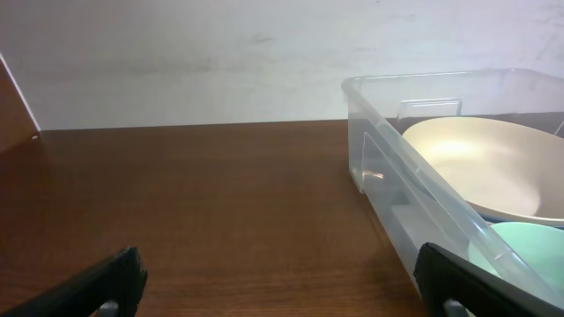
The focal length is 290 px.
**Is the mint-green bowl at (529, 251) at a distance of less than 50 centimetres from the tips of the gripper fingers? True or false?**
True

**I want to know the distance between the gripper fingertips and the large cream bowl at (480, 163). No need to be exact. Say it as you would aloud.**
Forty centimetres

